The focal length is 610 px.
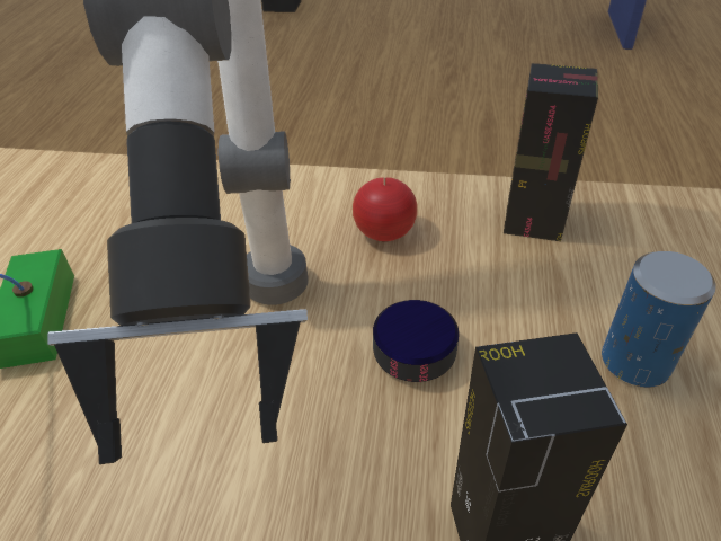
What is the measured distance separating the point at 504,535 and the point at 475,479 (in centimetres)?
3.9

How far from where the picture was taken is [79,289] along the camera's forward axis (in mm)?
701

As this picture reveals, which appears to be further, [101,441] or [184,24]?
[184,24]

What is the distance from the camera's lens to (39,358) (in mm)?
617

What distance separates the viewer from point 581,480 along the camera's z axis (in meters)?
0.357

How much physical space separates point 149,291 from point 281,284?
386mm

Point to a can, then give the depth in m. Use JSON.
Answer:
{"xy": [657, 317], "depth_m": 0.515}

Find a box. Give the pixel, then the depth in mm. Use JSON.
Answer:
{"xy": [532, 441], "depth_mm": 316}

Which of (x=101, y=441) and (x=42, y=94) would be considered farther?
(x=42, y=94)

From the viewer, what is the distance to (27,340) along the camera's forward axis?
59.7 centimetres

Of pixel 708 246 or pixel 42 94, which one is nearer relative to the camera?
pixel 708 246

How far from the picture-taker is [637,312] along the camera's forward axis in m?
0.529

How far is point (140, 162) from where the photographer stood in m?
0.286

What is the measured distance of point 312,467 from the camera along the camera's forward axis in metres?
0.529

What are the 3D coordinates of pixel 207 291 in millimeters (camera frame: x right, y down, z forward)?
(-68, 9, 271)

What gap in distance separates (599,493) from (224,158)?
43.7cm

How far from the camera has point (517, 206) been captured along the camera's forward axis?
0.719m

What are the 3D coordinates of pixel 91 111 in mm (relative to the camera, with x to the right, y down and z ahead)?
(-1054, -625, 2375)

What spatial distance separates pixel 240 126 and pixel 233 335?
22.1 cm
